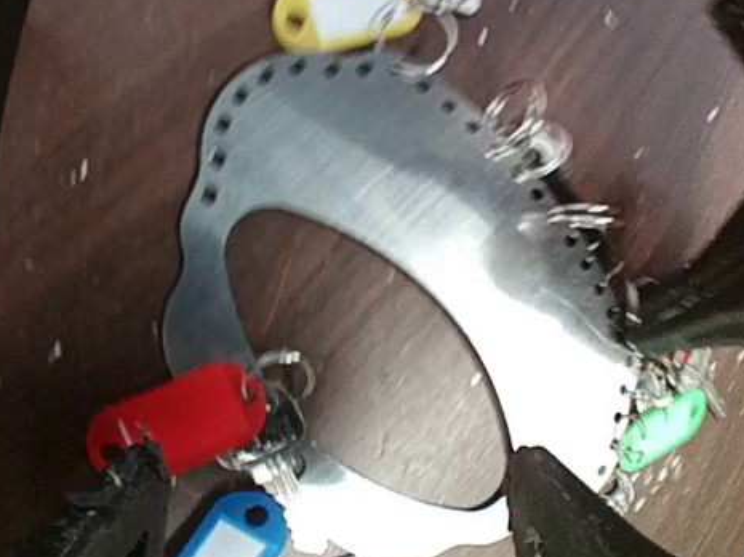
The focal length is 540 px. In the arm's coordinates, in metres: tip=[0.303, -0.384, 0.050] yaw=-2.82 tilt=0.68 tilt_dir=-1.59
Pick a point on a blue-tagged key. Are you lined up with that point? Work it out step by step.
Blue-tagged key: pixel (244, 535)
Where the gripper would land if lowered straight down: (297, 429)
Gap right in the image ~ -0.015 m
Gap up in the image ~ -0.028 m
Image right, in the arm's axes = (cos(yaw), sin(yaw)) = (cos(-2.82), sin(-2.82)) = (-0.949, -0.316)
Image up, in the arm's axes = (-sin(yaw), cos(yaw)) = (0.316, -0.949)
Move = gap right * image right + gap up * image up = -0.015 * (-0.949, -0.316) + (-0.028) * (0.316, -0.949) = (0.005, 0.031) m
Target = tip + move = (0.303, -0.384) + (0.005, 0.031) = (0.308, -0.353) m
Distance to move = sqrt(0.005**2 + 0.031**2) = 0.031 m
Lined up (within 0.02 m)? 0.031 >= 0.02, so no
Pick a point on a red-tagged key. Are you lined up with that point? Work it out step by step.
Red-tagged key: pixel (205, 415)
Where the gripper would land if lowered straight down: (297, 429)
Gap right in the image ~ -0.024 m
Gap up in the image ~ 0.006 m
Image right, in the arm's axes = (cos(yaw), sin(yaw)) = (cos(-2.82), sin(-2.82)) = (-0.949, -0.316)
Image up, in the arm's axes = (-sin(yaw), cos(yaw)) = (0.316, -0.949)
Move = gap right * image right + gap up * image up = -0.024 * (-0.949, -0.316) + 0.006 * (0.316, -0.949) = (0.025, 0.002) m
Target = tip + move = (0.303, -0.384) + (0.025, 0.002) = (0.328, -0.382) m
Distance to move = sqrt(0.025**2 + 0.002**2) = 0.025 m
Lined up (within 0.02 m)? 0.025 >= 0.02, so no
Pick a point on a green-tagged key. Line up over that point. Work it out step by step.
Green-tagged key: pixel (666, 428)
Where the gripper would land if lowered straight down: (297, 429)
Gap right in the image ~ 0.136 m
Gap up in the image ~ -0.018 m
Image right, in the arm's axes = (cos(yaw), sin(yaw)) = (cos(-2.82), sin(-2.82)) = (-0.949, -0.316)
Image up, in the arm's axes = (-sin(yaw), cos(yaw)) = (0.316, -0.949)
Move = gap right * image right + gap up * image up = 0.136 * (-0.949, -0.316) + (-0.018) * (0.316, -0.949) = (-0.135, -0.026) m
Target = tip + move = (0.303, -0.384) + (-0.135, -0.026) = (0.168, -0.410) m
Distance to move = sqrt((-0.135)**2 + (-0.026)**2) = 0.137 m
Lined up before moving (within 0.02 m)? 0.137 >= 0.02, so no
